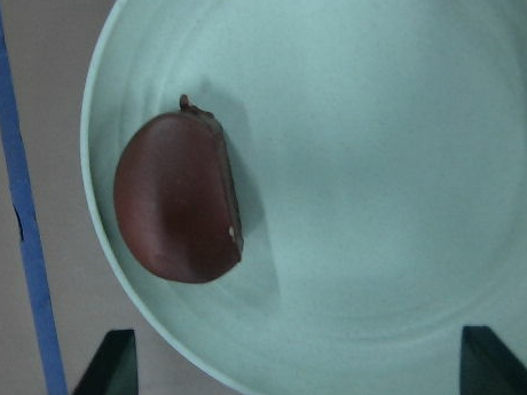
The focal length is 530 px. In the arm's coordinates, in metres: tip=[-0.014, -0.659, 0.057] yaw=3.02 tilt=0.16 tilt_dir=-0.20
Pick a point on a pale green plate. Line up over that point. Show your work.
Pale green plate: pixel (400, 103)
Spot straight below the gripper: (306, 281)
Offset right in the picture ~ 0.036 m
Offset up in the picture ~ 0.071 m
Picture right, in the arm's axes = (cos(yaw), sin(yaw)) = (cos(3.02), sin(3.02)) = (-0.993, 0.121)
Picture up, in the arm's axes = (-sin(yaw), cos(yaw)) = (-0.121, -0.993)
Move = offset right * picture right + offset up * picture up = 0.036 * (-0.993, 0.121) + 0.071 * (-0.121, -0.993) = (-0.044, -0.066) m
New position = tip + move = (-0.014, -0.659) + (-0.044, -0.066) = (-0.058, -0.725) m
Length of the move = sqrt((-0.044)**2 + (-0.066)**2) = 0.079 m
Already lined up (within 0.02 m)? 0.079 >= 0.02, so no
